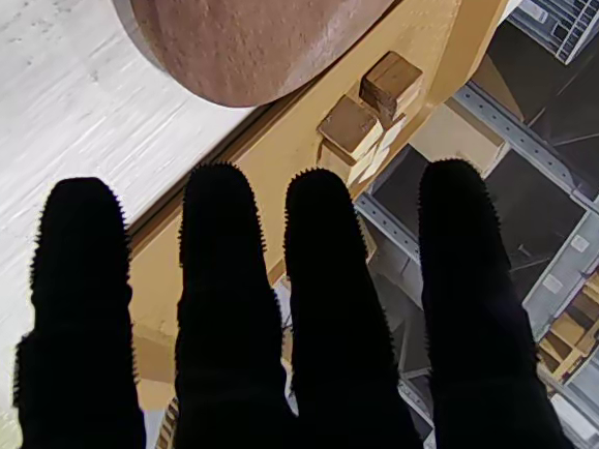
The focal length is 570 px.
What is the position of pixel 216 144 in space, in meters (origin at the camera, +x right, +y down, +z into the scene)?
(-0.041, -0.040, 0.273)

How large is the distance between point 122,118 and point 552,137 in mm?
513

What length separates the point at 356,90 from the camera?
1.206 ft

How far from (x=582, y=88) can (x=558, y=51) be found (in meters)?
0.047

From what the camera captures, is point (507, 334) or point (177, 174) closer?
point (507, 334)

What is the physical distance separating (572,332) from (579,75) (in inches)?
10.26

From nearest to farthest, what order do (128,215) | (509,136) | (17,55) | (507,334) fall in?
(507,334), (17,55), (128,215), (509,136)

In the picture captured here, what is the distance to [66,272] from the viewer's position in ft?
0.306

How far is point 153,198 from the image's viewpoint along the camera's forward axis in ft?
0.852

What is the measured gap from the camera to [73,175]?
198 mm

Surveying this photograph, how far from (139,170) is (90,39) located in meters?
0.080

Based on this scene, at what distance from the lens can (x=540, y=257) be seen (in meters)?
0.596

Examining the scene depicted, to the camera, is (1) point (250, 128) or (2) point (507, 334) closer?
(2) point (507, 334)

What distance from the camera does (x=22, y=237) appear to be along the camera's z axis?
20.0 centimetres

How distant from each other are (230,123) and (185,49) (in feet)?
0.295

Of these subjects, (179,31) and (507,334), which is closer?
(507,334)

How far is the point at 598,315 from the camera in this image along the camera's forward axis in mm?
581

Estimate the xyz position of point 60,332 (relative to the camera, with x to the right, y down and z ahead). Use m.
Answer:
(-0.038, 0.017, 0.088)

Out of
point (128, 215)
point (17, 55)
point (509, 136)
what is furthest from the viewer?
point (509, 136)

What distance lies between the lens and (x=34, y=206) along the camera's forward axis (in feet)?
0.635

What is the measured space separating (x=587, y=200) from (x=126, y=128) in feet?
1.698

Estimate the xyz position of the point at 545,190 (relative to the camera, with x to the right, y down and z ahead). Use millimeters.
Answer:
(251, -36, 596)

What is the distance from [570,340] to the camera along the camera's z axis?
0.586m
